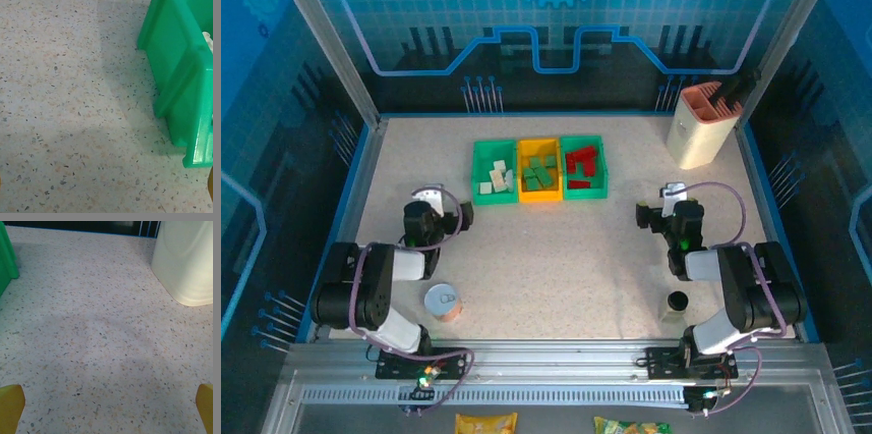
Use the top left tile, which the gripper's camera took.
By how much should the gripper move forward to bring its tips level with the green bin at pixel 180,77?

Something like 7.0cm.

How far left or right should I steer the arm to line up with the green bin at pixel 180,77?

5.3cm right or so.

